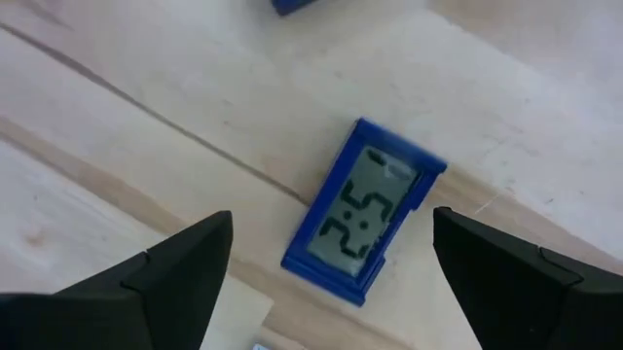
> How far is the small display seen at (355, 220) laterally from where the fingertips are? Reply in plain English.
Around 0.007m right.
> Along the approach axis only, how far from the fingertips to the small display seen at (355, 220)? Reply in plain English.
Roughly 0.013m.
